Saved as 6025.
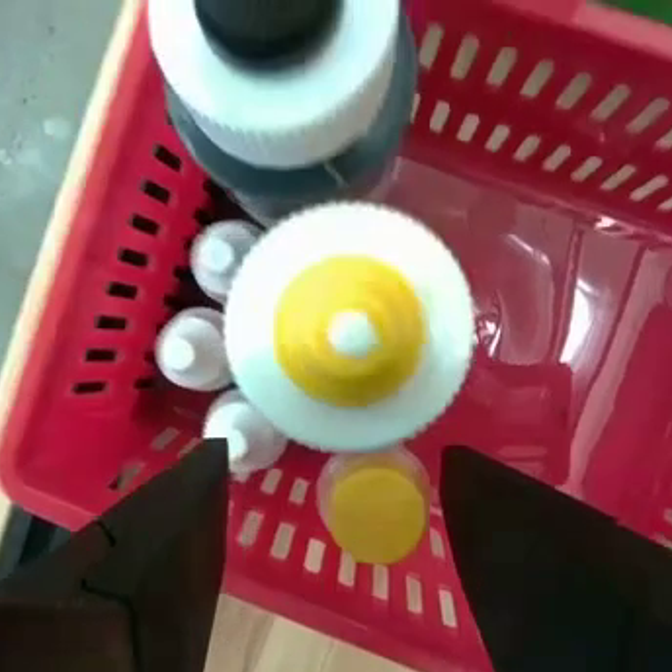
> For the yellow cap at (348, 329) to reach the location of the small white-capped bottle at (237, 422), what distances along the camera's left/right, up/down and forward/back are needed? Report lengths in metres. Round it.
Left: 0.02 metres; down: 0.02 metres; forward: 0.07 metres
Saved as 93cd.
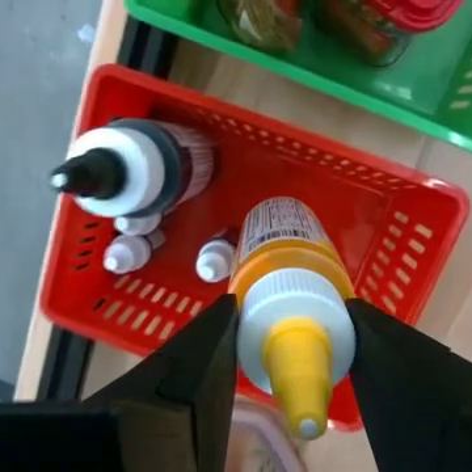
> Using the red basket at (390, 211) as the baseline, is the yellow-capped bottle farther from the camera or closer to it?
Closer
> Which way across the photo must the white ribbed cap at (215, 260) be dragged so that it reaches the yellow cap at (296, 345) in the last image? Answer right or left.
Right
